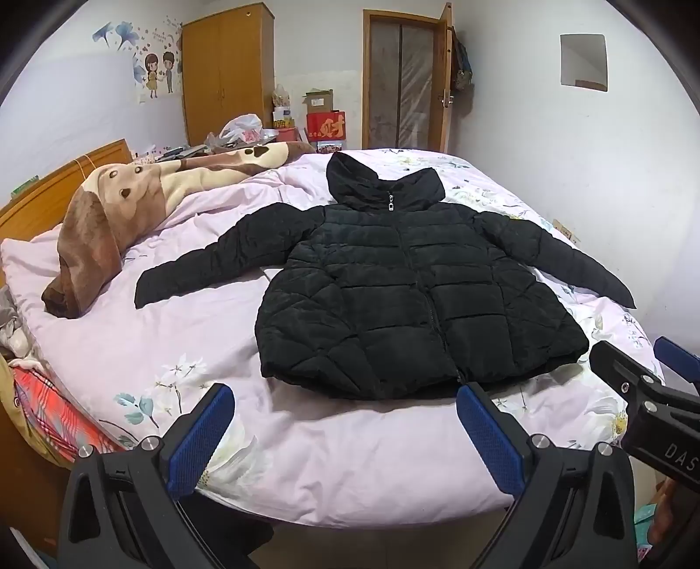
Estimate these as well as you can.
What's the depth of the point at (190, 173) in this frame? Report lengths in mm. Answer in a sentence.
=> Its depth is about 779 mm.
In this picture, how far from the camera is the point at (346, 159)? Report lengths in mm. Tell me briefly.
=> About 674 mm from the camera.
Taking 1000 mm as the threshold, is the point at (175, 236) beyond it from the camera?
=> No.
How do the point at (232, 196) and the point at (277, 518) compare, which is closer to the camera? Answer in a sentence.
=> The point at (277, 518) is nearer the lens.
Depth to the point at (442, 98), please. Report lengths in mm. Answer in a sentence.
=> I'd say 1669 mm.
